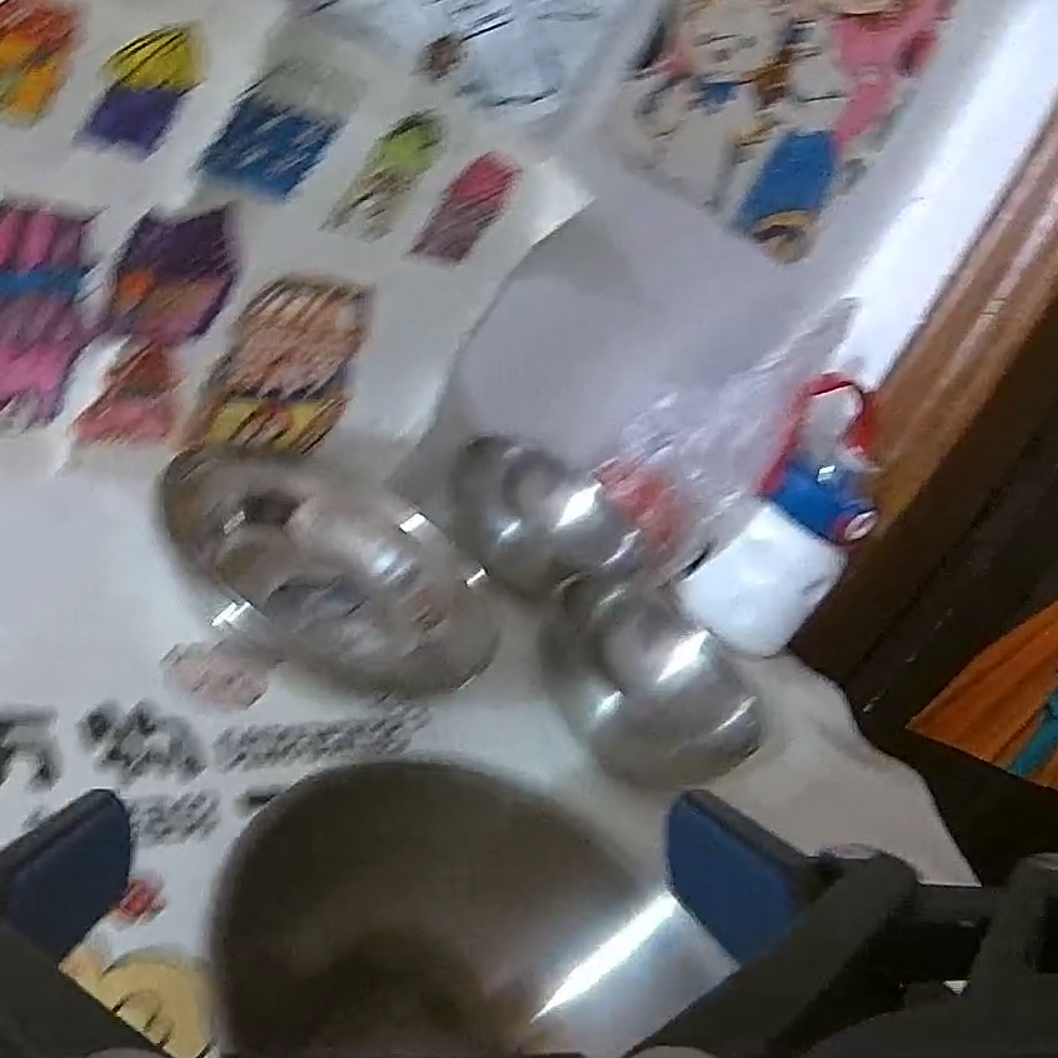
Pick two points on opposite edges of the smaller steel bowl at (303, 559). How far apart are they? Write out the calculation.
Real span ~ 16.5 cm
Edges: (159, 507), (500, 635)
Span in the image = sqrt((500 - 159)**2 + (635 - 507)**2) = 364 px
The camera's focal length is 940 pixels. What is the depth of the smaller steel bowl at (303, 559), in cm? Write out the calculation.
Depth = focal length * real span / span in the image = 940 * 16.5 / 364 = 42.6 cm
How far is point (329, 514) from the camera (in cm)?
46.5
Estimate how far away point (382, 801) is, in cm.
25.7
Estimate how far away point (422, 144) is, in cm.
40.3
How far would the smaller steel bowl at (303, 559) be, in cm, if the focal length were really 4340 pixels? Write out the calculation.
Depth = focal length * real span / span in the image = 4340 * 16.5 / 364 = 196.7 cm
